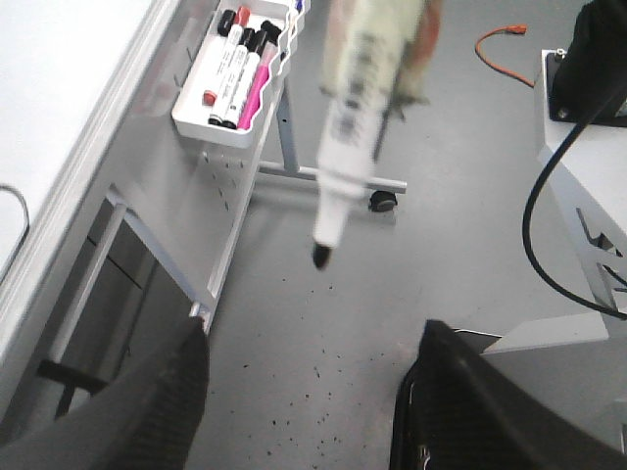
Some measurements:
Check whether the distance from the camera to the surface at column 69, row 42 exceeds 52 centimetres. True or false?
False.

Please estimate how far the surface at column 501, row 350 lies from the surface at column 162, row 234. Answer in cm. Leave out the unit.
55.2

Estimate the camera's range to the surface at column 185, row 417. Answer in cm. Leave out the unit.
9.6

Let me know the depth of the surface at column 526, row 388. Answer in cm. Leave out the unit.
63.6

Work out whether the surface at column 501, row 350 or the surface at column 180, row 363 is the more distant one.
surface at column 501, row 350

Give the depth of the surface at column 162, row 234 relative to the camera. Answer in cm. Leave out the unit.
49.1

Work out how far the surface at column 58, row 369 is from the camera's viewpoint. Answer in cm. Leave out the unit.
36.2

